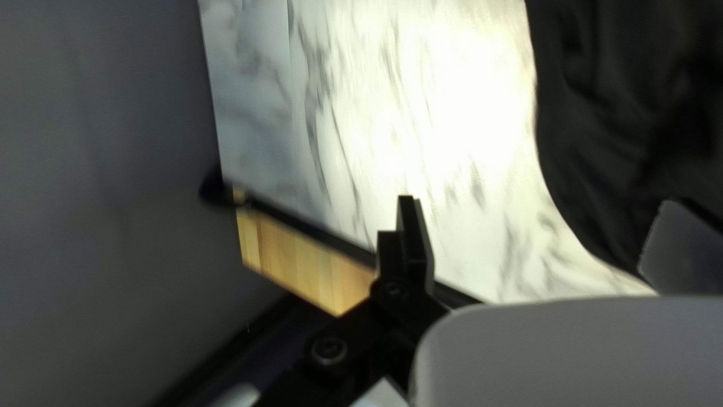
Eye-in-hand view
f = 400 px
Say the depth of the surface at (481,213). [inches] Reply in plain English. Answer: From the viewpoint of this photo, the surface at (481,213) is 16.5 inches away.
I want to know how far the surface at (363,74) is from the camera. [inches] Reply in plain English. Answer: Measured from the camera, the surface at (363,74) is 17.0 inches away.
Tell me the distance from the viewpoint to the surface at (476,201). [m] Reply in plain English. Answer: Along the camera's viewing axis, the surface at (476,201) is 0.416 metres out.
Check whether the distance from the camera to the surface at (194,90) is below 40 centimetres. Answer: no
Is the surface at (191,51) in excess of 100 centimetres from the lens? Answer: no
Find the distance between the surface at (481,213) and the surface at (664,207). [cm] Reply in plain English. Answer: The estimated distance from the surface at (664,207) to the surface at (481,213) is 27.6 centimetres.
